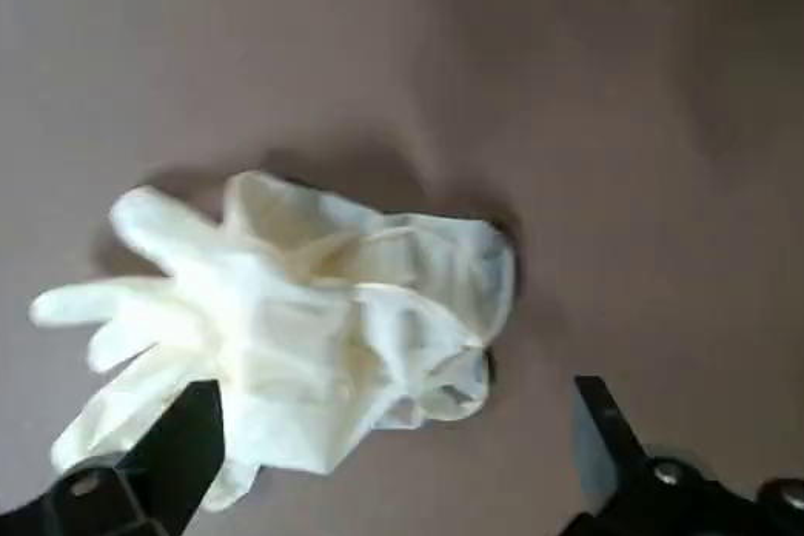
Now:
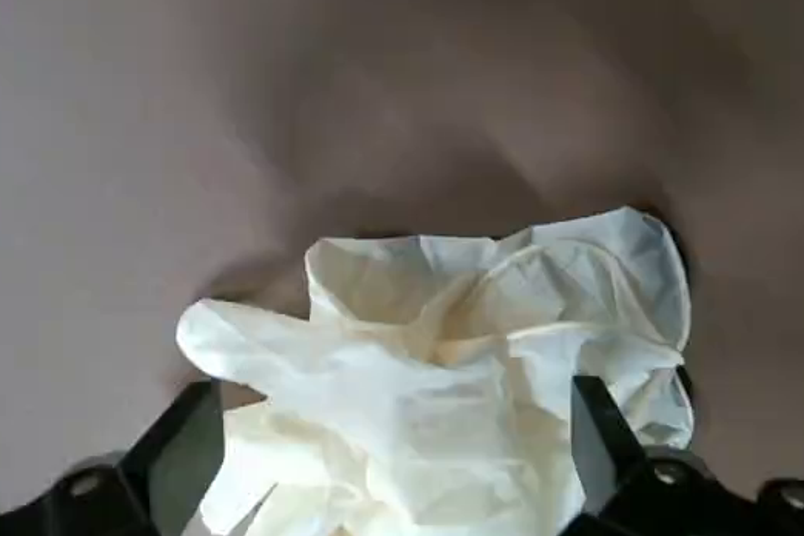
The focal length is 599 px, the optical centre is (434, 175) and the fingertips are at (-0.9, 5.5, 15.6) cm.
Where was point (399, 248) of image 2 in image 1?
[306, 196]
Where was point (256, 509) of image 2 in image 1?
[134, 357]
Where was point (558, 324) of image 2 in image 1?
[400, 288]
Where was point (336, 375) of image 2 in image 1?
[223, 270]
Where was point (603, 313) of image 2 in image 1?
[442, 293]
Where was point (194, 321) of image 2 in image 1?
[132, 202]
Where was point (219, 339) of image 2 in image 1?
[151, 219]
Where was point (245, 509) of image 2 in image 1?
[125, 356]
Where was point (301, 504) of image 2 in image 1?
[175, 356]
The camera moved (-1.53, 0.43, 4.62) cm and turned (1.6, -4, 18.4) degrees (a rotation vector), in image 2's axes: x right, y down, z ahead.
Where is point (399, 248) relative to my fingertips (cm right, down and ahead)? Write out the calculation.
In image 1: (306, 196)
Lens distortion: small
Corrected for the turn = (306, 196) rotated by (-1.6, 4, -18.4) degrees = (364, 245)
Parallax in x = 364 - 399 = -35 px
Pixels from centre = 364 - 434 = -70 px
Depth = (focal length × move right - pixels from centre × move ahead) / parallax = (599 × (-1.53) - (-70) × 4.62) / (-35) = (-916.47 - (-323.4)) / (-35) = -593.07 / (-35) = 16.9 cm
Right of the camera = (x - centre x) × depth / focal length = (399 - 434) × 16.9 / 599 = -1.0 cm
Down from the camera = (y - centre y) × depth / focal length = (248 - 175) × 16.9 / 599 = 2.1 cm
From the fingertips = (right, down, depth) - fingertips = (-1.0, 2.1, 16.9) - (-0.9, 5.5, 15.6) = (-0.1, -3.4, 1.3) cm
Between the fingers? no
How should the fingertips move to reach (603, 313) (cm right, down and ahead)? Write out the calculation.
In image 1: (442, 293)
Lens distortion: small
Corrected for the turn = (442, 293) rotated by (-1.6, 4, -18.4) degrees = (523, 296)
Parallax in x = 523 - 603 = -80 px
Pixels from centre = 523 - 434 = 89 px
Depth = (focal length × move right - pixels from centre × move ahead) / parallax = (599 × (-1.53) - 89 × 4.62) / (-80) = (-916.47 - 411.18) / (-80) = -1327.65 / (-80) = 16.6 cm
Right of the camera = (x - centre x) × depth / focal length = (603 - 434) × 16.6 / 599 = 4.7 cm
Down from the camera = (y - centre y) × depth / focal length = (313 - 175) × 16.6 / 599 = 3.8 cm
From the fingertips = (right, down, depth) - fingertips = (4.7, 3.8, 16.6) - (-0.9, 5.5, 15.6) = (5.6, -1.7, 1.0) cm
Between the fingers? no
